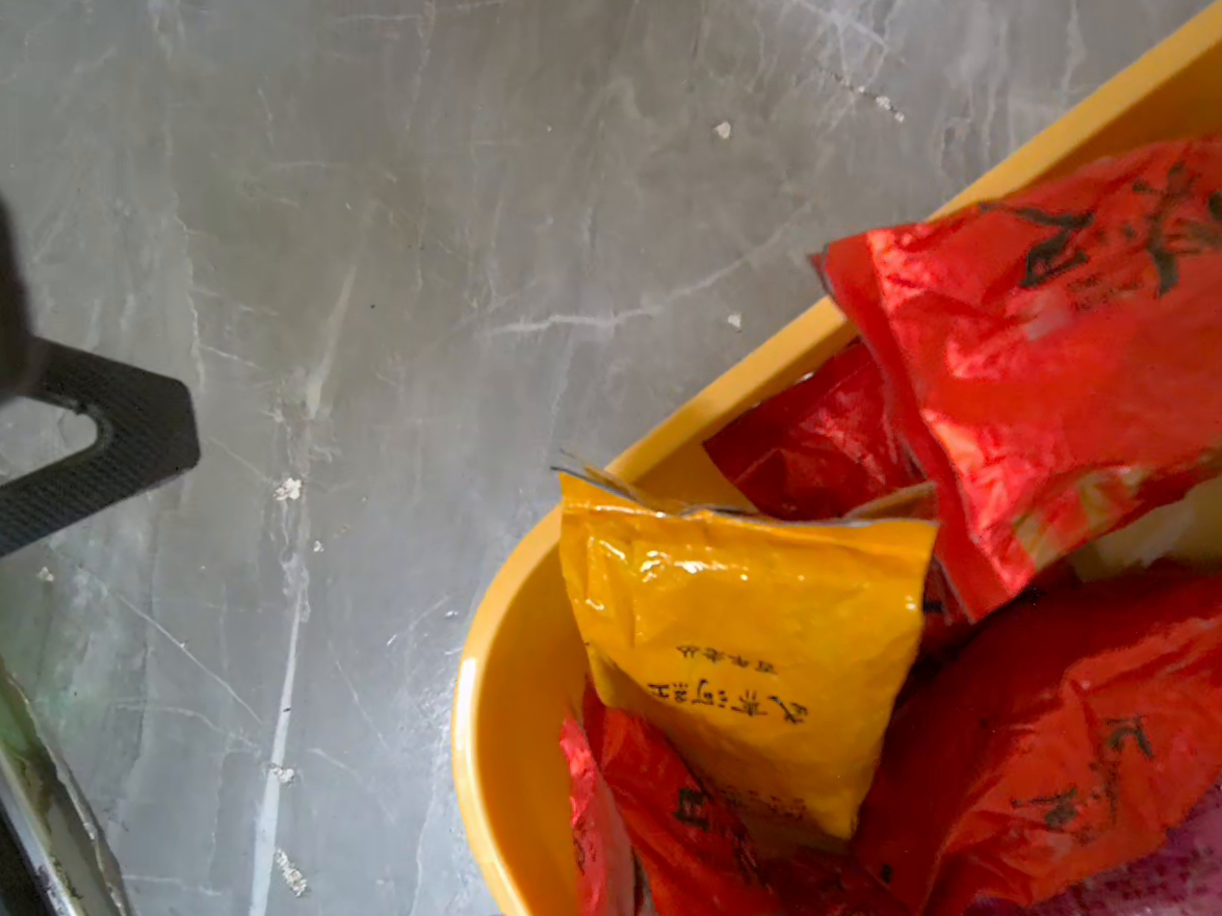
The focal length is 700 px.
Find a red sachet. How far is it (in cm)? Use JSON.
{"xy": [1101, 343], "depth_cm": 9.8}
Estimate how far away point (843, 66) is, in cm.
18.9
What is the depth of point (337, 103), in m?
0.221
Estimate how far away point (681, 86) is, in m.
0.198
